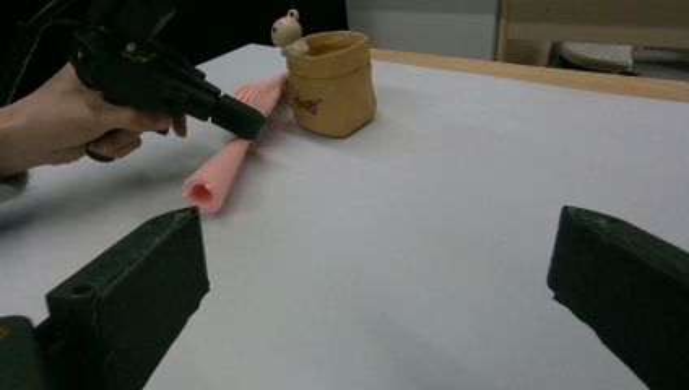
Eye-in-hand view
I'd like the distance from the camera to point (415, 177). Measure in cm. Roughly 26.5 cm.
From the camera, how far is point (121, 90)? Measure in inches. It's 9.8 in away.
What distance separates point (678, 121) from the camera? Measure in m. Roughly 0.266 m.
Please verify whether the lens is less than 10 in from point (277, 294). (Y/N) Y
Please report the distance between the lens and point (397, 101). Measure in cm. Maybe 37.5 cm.
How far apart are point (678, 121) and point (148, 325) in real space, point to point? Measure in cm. approx 36.1 cm
